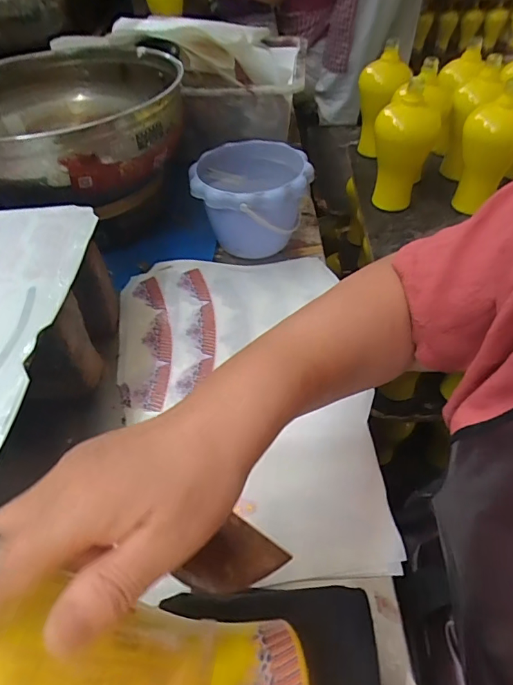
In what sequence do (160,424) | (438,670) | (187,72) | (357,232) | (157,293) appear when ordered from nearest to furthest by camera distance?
1. (160,424)
2. (438,670)
3. (157,293)
4. (187,72)
5. (357,232)

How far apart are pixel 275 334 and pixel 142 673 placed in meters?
0.188

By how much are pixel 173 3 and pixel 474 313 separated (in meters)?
1.078

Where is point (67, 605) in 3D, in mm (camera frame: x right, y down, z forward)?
(-71, 99, 170)

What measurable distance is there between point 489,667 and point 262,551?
0.126 metres

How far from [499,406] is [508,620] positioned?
117 mm

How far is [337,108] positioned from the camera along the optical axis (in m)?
2.094

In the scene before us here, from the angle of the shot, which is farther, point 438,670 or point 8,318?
point 8,318

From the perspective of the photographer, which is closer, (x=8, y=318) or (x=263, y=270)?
(x=8, y=318)

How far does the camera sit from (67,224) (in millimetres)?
465

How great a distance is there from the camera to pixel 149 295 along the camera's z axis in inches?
22.66

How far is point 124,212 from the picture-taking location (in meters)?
0.612

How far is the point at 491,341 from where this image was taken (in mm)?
268

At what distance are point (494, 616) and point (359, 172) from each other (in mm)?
991

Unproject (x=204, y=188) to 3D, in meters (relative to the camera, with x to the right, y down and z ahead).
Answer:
(-0.063, -0.188, 0.549)

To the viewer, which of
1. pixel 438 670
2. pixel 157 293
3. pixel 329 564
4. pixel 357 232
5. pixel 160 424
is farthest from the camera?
pixel 357 232

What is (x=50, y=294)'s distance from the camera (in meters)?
0.388

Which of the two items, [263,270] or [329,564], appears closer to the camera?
[329,564]

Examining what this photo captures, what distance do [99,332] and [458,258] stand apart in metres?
0.369

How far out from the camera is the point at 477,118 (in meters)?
0.755

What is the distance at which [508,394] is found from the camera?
271 millimetres

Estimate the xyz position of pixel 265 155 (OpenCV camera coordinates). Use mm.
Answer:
(13, -263, 632)

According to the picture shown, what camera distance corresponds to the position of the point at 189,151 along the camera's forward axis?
79.2 centimetres
